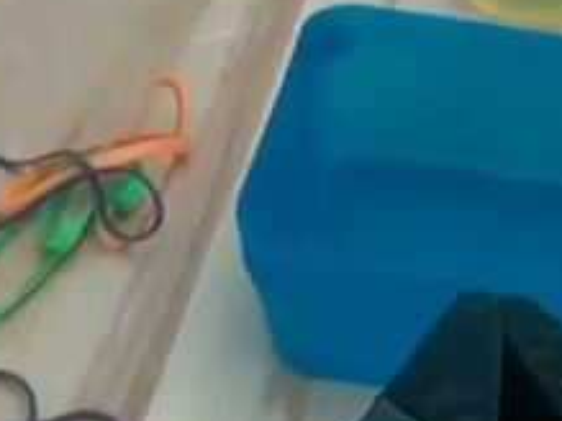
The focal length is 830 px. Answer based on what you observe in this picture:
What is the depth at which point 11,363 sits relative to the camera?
0.28 m

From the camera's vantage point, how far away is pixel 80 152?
0.35m

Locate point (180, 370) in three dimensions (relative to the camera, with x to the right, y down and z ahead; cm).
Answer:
(-3.1, 5.2, 27.9)

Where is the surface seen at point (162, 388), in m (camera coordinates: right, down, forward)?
(-0.036, 0.056, 0.275)

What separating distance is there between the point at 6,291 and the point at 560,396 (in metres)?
0.26

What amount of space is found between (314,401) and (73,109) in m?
0.18

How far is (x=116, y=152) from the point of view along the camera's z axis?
13.10 inches

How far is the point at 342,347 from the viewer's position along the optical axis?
0.26m

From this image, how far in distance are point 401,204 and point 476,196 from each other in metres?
0.03

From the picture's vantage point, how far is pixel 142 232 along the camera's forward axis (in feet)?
1.05

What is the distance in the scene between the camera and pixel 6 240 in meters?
0.32

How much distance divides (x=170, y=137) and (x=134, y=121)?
27mm

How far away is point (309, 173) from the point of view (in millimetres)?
320

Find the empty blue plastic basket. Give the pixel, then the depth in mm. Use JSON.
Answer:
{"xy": [558, 206], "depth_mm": 326}

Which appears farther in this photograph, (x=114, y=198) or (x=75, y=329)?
(x=114, y=198)

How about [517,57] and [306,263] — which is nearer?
[306,263]

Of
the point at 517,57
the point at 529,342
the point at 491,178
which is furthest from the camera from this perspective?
the point at 491,178

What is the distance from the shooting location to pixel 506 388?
8.6 centimetres
